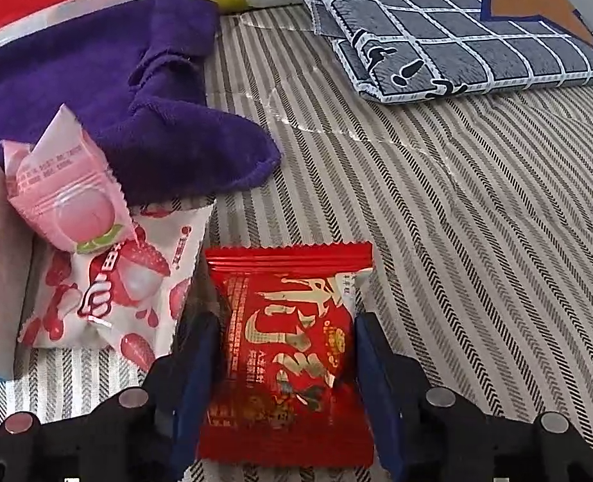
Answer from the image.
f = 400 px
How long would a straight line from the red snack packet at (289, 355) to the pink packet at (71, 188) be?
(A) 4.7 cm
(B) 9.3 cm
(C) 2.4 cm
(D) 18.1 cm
(B) 9.3 cm
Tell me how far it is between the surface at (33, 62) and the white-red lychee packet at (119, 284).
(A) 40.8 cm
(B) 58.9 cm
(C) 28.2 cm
(C) 28.2 cm
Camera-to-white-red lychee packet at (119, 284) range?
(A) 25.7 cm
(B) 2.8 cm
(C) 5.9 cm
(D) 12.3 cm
(D) 12.3 cm
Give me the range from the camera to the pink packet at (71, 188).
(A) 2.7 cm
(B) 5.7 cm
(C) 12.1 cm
(C) 12.1 cm
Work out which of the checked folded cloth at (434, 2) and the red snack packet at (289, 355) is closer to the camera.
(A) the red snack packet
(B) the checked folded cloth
(A) the red snack packet
